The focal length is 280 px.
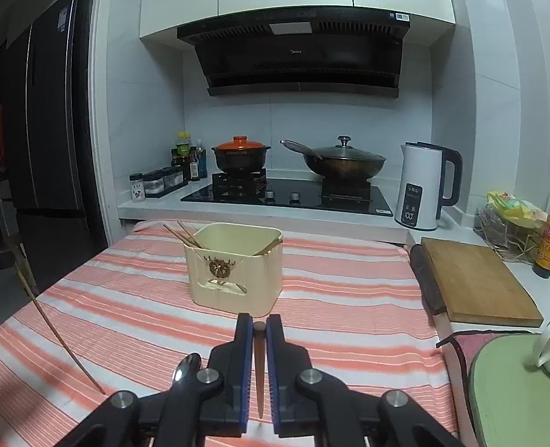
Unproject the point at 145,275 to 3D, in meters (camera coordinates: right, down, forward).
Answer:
(-0.305, 0.119, 0.595)

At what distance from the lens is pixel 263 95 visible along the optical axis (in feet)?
4.154

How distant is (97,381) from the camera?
0.300 meters

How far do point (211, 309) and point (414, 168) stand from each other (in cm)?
63.3

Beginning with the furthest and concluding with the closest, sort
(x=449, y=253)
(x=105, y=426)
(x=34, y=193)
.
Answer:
(x=34, y=193), (x=449, y=253), (x=105, y=426)

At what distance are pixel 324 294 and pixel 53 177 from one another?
4.001 ft

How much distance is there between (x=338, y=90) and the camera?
1.170 metres

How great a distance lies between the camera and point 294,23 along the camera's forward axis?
2.753ft

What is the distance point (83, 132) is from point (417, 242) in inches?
44.77

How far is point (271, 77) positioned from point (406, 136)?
0.675m

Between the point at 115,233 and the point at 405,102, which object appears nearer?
the point at 115,233

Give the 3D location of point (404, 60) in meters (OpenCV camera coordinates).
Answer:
(0.620, -0.778, 1.043)

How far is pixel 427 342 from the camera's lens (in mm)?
385

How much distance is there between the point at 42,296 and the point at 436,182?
1.069 meters

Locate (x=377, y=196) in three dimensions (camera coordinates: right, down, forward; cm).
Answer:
(40.5, -11.2, 104.4)

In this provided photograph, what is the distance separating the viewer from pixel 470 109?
2.249 feet

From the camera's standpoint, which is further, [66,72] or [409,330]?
[66,72]

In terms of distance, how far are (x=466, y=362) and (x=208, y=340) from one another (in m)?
0.391

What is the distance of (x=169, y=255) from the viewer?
69.2 cm

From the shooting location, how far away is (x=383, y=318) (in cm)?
45.0

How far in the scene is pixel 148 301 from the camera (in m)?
0.501

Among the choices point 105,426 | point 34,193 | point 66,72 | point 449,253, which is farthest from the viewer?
point 34,193

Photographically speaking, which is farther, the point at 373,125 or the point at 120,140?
the point at 373,125
